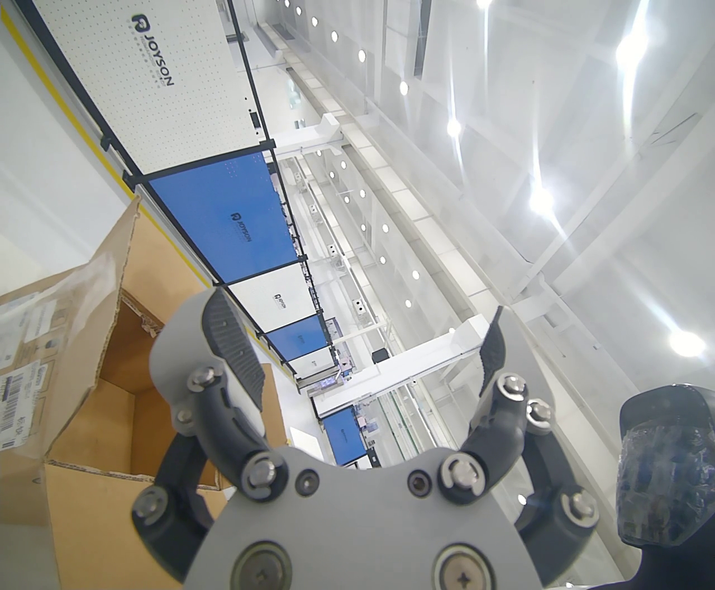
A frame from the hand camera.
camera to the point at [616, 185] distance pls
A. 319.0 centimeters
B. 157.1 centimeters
A
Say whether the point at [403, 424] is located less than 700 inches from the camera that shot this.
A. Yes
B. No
A
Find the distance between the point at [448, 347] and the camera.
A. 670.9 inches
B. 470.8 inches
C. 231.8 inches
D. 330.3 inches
C
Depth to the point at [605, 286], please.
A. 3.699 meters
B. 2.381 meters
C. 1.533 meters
A
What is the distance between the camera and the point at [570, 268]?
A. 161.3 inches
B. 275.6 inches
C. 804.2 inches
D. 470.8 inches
A
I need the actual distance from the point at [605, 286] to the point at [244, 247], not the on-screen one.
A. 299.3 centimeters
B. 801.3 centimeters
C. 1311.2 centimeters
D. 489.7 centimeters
D
